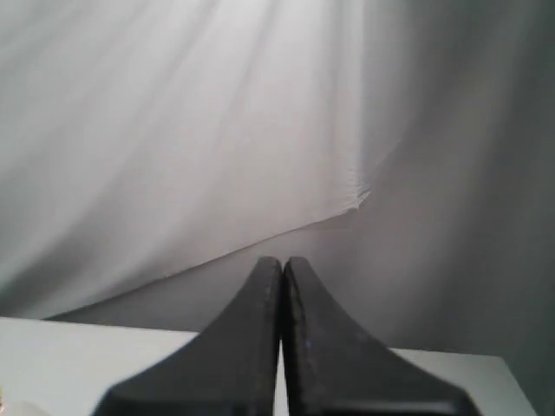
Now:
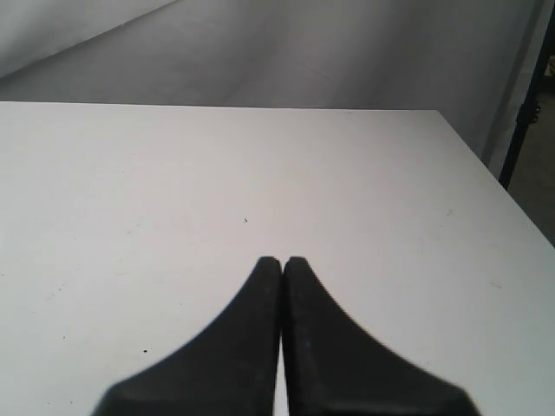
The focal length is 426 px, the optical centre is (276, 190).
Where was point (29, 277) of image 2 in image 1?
out of view
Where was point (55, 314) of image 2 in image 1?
out of view
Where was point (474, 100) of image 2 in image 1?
[543, 330]
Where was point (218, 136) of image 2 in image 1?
hidden
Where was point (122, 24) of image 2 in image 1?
[225, 255]
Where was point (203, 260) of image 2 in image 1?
out of view
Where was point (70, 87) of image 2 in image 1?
[176, 301]
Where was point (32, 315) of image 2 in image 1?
out of view
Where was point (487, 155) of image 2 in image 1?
out of view
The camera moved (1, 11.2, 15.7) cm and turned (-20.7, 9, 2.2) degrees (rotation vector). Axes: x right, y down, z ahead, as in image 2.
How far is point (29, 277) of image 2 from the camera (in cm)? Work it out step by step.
Same point in image 1: out of view, so can't triangulate
Depth ≈ 35.8 cm
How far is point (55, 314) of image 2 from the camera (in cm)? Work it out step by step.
Same point in image 1: out of view, so can't triangulate
Depth ≈ 32.8 cm
